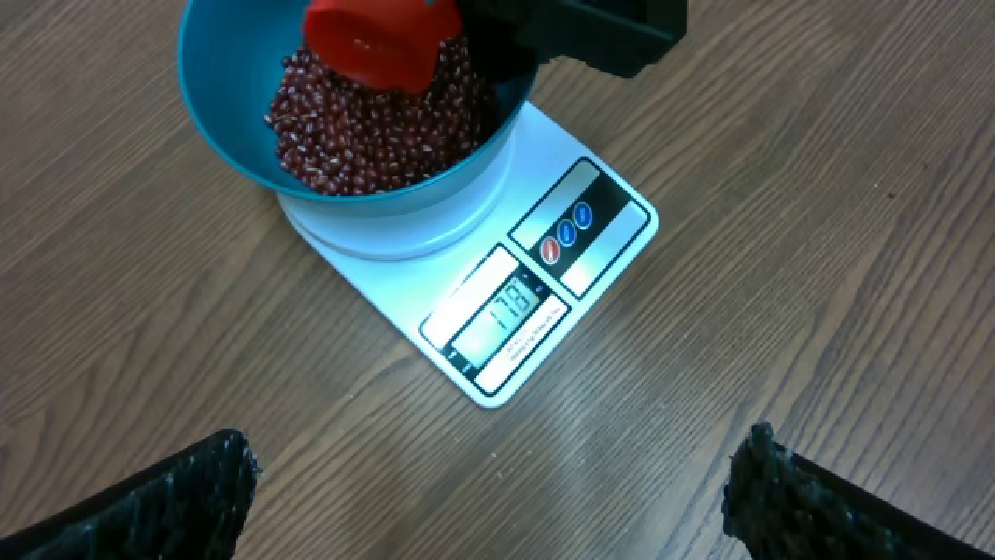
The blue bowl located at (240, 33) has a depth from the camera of 26.1 cm.
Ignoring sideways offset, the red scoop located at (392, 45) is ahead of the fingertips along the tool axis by 18.3 cm.
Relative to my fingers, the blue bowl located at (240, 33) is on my left.
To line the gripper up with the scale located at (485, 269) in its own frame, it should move 0.8 cm left and 4.6 cm down.
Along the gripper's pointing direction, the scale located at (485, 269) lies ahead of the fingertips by 18.6 cm.
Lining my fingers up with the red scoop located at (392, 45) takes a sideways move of 4.9 cm left.
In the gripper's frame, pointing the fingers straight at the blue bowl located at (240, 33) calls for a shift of 13.5 cm left and 7.4 cm up.
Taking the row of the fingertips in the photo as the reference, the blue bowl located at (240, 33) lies above it.
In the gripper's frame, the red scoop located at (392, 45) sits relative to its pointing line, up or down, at 6.8 cm up.
